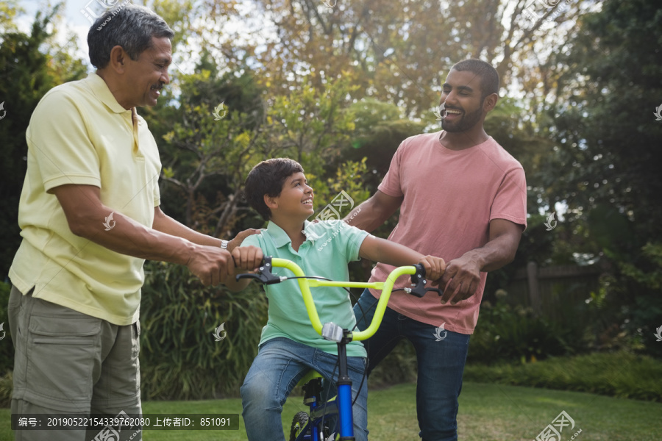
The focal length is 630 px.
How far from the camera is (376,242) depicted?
2703 mm

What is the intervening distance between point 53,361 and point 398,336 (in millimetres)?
1652

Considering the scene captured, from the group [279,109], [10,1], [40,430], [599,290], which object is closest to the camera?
[40,430]

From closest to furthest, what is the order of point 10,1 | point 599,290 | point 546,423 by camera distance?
point 546,423, point 599,290, point 10,1

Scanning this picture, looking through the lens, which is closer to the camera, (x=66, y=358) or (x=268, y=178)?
(x=66, y=358)

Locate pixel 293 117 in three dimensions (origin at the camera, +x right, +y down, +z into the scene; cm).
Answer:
(-44, -119, 719)

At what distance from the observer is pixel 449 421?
2936mm

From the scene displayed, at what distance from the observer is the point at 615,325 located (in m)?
9.44

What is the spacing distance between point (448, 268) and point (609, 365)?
6775 millimetres

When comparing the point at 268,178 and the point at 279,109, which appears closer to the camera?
the point at 268,178

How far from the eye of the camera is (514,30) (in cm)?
1698

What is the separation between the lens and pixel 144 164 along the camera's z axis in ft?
8.16

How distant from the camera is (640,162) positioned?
32.9 ft

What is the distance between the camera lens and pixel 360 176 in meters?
7.36

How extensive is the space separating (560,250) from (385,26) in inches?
325

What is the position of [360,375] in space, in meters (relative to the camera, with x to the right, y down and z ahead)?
(0.12, 0.64, 2.57)

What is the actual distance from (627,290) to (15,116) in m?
9.28

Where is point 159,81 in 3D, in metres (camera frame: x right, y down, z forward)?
(-0.67, -0.54, 2.46)

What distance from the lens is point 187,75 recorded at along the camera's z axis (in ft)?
26.2

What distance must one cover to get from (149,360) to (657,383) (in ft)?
18.9

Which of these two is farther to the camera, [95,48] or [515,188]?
[515,188]

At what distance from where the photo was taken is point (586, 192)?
10891 millimetres

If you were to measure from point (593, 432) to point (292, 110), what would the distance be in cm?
458
